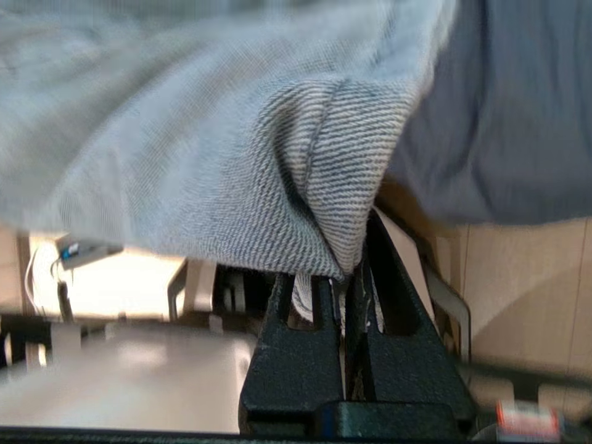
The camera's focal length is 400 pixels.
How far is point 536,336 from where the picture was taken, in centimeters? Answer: ~77.3 centimeters.
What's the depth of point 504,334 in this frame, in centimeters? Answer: ~80.0 centimeters.
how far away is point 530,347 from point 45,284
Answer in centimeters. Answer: ~145.4 centimeters.
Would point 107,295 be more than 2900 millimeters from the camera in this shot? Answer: No.
